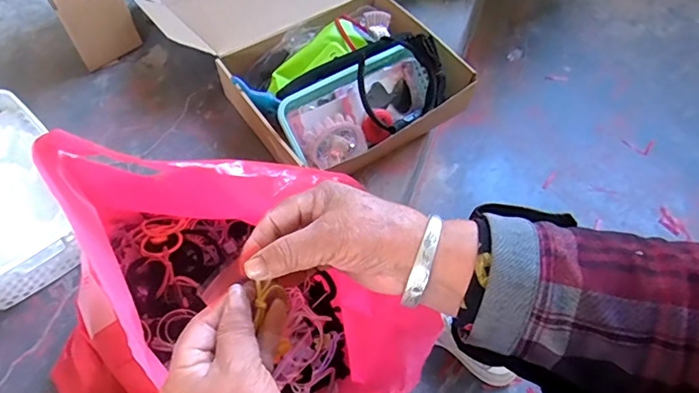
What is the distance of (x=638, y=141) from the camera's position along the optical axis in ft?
3.565

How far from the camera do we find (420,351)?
1.409 ft

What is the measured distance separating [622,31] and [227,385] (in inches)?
56.20

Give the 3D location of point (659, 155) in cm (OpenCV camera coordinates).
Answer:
(66.5, -8.7, 106.9)

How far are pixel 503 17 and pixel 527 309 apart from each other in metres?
1.193

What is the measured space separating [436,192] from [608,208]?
33.9 centimetres

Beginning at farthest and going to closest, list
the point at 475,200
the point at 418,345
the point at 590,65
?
the point at 590,65 → the point at 475,200 → the point at 418,345

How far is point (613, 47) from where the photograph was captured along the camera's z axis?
4.224 feet

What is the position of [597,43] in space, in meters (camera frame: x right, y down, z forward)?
(0.651, -0.402, 1.312)

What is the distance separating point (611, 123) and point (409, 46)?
0.620m

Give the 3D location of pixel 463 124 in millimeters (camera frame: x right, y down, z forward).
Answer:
(244, -154, 1060)

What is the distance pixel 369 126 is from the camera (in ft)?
2.431

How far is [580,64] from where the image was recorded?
3.983 ft

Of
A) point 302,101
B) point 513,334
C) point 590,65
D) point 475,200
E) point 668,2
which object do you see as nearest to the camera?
point 513,334

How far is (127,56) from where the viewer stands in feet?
2.948

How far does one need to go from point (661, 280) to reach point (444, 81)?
21.66 inches

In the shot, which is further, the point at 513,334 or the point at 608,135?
the point at 608,135

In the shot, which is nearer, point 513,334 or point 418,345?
point 513,334

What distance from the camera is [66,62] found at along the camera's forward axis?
897mm

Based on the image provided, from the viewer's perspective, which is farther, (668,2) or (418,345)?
(668,2)

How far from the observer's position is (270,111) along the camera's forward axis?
72.8cm

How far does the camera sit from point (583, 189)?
1012mm

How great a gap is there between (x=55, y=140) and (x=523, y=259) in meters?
0.340
